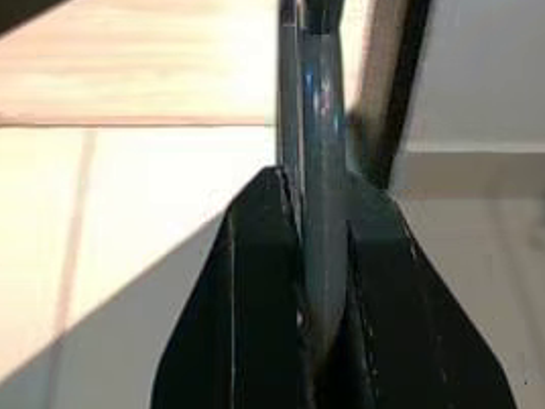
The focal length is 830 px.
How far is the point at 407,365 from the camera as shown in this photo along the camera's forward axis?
7.4 centimetres

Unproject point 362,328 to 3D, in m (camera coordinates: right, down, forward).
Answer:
(0.008, 0.011, 0.077)

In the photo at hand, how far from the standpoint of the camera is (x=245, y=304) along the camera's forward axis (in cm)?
7.8

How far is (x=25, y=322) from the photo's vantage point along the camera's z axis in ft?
3.31

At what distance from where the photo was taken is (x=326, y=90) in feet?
0.26

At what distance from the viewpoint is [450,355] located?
0.250ft

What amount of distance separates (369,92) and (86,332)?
45.7cm

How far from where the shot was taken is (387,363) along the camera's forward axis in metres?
0.07

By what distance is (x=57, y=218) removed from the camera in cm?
110.6

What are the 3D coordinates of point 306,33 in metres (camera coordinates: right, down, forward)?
(0.003, -0.017, 0.080)

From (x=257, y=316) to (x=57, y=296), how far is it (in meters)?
1.00

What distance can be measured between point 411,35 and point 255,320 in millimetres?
890

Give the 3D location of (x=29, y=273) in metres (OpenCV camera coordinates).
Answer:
(-0.304, 0.085, 1.051)

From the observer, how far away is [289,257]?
84mm

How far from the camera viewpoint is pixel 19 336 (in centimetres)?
99.9
